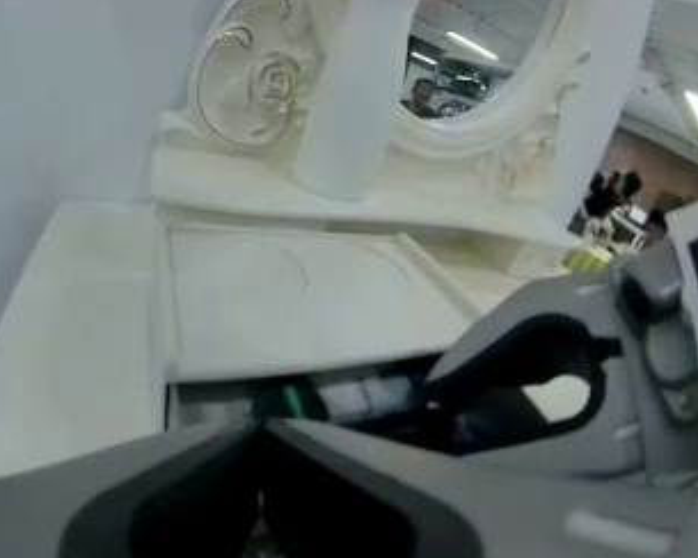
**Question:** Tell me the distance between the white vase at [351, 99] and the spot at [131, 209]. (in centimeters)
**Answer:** A string stretched from the white vase at [351, 99] to the spot at [131, 209] would measure 29 cm.

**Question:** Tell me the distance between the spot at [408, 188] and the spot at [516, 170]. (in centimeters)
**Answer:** A string stretched from the spot at [408, 188] to the spot at [516, 170] would measure 25 cm.

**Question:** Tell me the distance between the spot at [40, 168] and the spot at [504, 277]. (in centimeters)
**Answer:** A string stretched from the spot at [40, 168] to the spot at [504, 277] would measure 71 cm.

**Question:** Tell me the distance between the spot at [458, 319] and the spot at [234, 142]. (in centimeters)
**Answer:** A string stretched from the spot at [458, 319] to the spot at [234, 142] would measure 29 cm.

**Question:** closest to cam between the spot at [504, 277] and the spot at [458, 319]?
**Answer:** The spot at [504, 277] and the spot at [458, 319] differ in depth, and the closer of them is the spot at [458, 319].

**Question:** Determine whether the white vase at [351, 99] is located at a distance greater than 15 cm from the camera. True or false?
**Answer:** true

